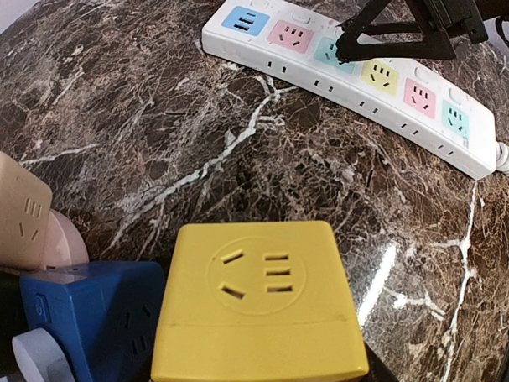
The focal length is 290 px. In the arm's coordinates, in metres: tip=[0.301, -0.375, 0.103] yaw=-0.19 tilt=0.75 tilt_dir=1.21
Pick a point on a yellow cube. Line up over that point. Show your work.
Yellow cube: at (257, 323)
Spot straight below the gripper: (267, 355)
Offset right in the image ≈ -0.007 m
Offset up in the image ≈ 0.014 m
Image right, in the arm's axes = (cos(yaw), sin(yaw)) = (cos(-0.19), sin(-0.19)) = (0.982, -0.189)
Image up, in the arm's axes = (-sin(yaw), cos(yaw)) = (0.189, 0.982)
Move = offset right × image right + offset up × image up = -0.007 × (0.982, -0.189) + 0.014 × (0.189, 0.982) = (-0.004, 0.015) m
Goal = tip + move = (0.301, -0.375) + (-0.004, 0.015) = (0.297, -0.360) m
Length of the move = √((-0.004)² + 0.015²) = 0.016 m
Lined up already (within 0.02 m)? 0.016 < 0.02, so yes
